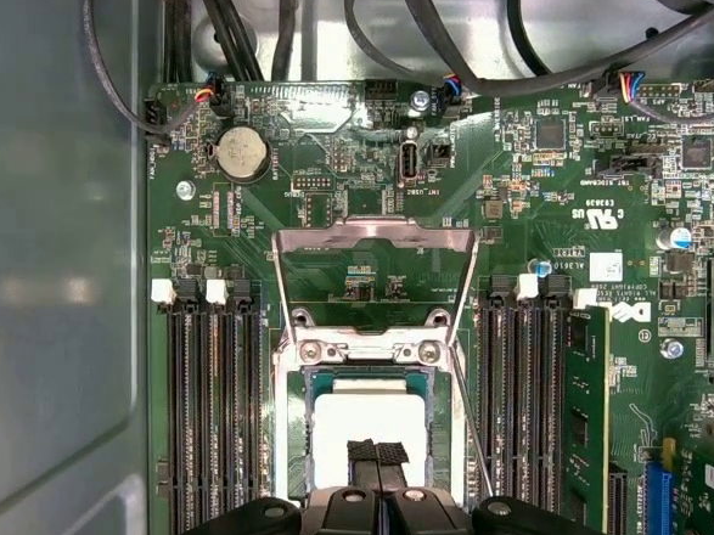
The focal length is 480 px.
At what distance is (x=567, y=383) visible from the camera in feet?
0.608

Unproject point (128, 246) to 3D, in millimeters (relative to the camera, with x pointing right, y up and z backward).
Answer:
(-89, 8, -185)

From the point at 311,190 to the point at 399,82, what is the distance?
0.056 m

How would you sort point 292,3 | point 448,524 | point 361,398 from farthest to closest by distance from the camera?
point 292,3, point 361,398, point 448,524

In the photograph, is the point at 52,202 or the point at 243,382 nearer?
the point at 52,202

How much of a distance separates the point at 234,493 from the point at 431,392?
0.294 feet

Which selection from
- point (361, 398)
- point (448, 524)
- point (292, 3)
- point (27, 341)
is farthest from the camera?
point (292, 3)

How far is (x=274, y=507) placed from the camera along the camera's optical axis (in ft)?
0.338

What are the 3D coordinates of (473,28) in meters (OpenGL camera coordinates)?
(0.050, 0.102, -0.206)

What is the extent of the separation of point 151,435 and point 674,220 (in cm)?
22.8

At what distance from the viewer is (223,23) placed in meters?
0.202

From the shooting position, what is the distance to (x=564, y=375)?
0.187 metres

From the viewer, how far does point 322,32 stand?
0.684ft

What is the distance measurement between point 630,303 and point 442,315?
7.6cm

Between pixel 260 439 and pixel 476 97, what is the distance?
16.2cm

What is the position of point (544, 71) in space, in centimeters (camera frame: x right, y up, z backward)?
(7.6, 8.0, -19.6)

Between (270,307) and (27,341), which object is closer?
(27,341)

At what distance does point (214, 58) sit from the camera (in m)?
0.209

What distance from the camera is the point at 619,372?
19.3 cm

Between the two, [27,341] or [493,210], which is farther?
[493,210]

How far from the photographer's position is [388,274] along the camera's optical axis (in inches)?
7.61

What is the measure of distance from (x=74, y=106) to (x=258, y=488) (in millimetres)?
155

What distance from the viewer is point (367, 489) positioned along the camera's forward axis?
11.5 centimetres
